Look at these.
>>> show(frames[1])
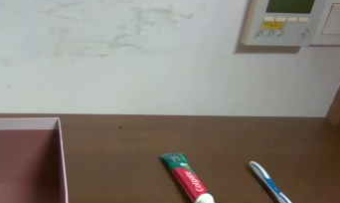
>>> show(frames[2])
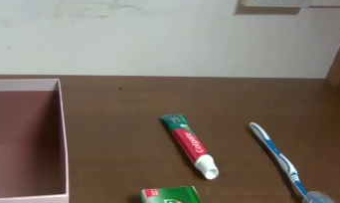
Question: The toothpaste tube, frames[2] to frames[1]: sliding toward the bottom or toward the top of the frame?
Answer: Toward the bottom

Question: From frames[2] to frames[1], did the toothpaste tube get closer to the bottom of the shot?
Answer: Yes

